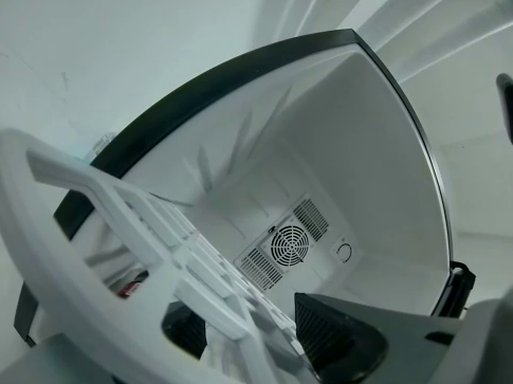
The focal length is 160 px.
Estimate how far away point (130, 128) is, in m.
0.06
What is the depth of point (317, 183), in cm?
31.3
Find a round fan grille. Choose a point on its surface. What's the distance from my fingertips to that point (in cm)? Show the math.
Where the fingertips would meet: pixel (259, 288), depth ≈ 11.0 cm
Round fan grille: pixel (290, 245), depth ≈ 30.5 cm
Forward = object depth - fingertip depth = 30.5 - 11.0 = 19.5 cm
Right of the fingertips ≈ 7.4 cm
Down from the fingertips ≈ 0.7 cm
Distance = √(forward² + right² + down²) = √(19.5² + 7.4² + 0.7²) = 20.9 cm
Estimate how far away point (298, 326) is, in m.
0.09
